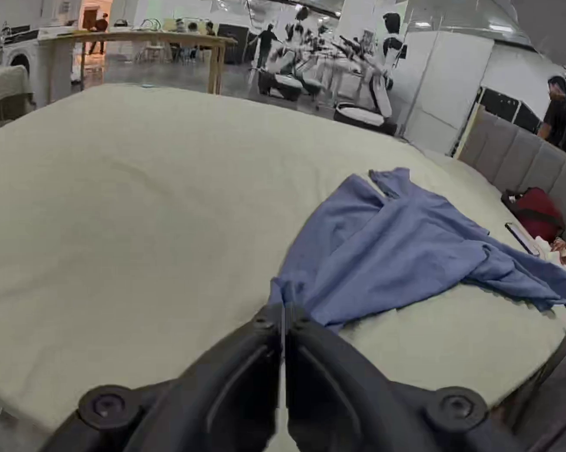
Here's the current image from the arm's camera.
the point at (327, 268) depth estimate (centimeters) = 28.7
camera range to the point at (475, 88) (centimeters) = 191.5
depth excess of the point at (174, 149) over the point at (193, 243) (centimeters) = 18.6
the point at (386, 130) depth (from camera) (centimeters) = 240.6
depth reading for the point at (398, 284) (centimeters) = 29.3
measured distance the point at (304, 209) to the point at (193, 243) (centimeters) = 19.0
